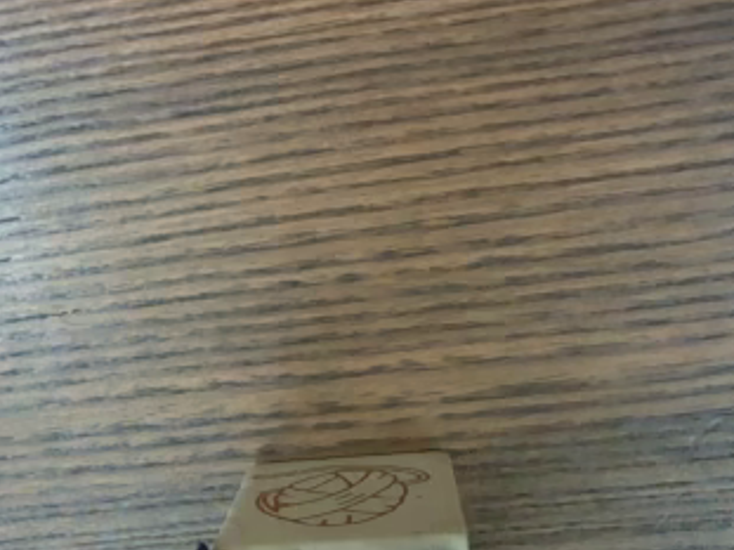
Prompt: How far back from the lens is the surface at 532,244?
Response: The surface at 532,244 is at a depth of 4.4 inches.

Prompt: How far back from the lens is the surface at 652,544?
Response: The surface at 652,544 is at a depth of 4.6 inches.

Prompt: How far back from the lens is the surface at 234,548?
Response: The surface at 234,548 is at a depth of 3.4 inches.

